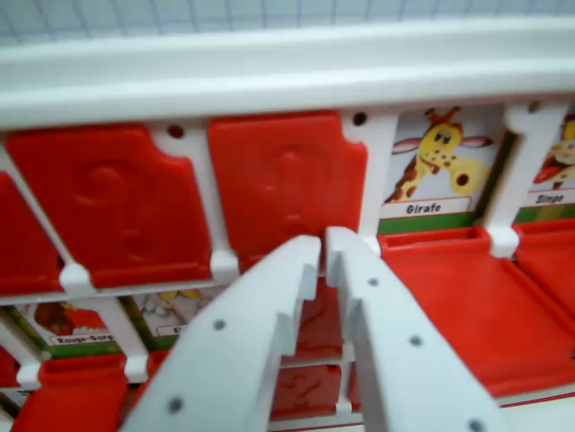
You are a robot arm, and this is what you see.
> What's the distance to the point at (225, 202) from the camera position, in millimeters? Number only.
58
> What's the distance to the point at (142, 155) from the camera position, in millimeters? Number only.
51
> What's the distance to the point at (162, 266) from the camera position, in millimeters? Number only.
65
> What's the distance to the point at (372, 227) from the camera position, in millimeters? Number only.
68
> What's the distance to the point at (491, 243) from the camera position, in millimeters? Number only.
69
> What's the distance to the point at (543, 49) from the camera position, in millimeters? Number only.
46
